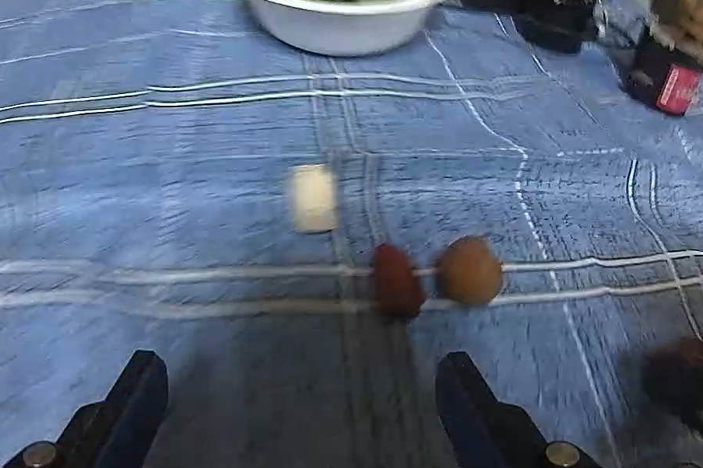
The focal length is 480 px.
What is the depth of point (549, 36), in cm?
29.9
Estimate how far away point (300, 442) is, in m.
0.135
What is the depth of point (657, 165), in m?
0.215
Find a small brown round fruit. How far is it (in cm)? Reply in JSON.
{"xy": [469, 270], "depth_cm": 16.0}
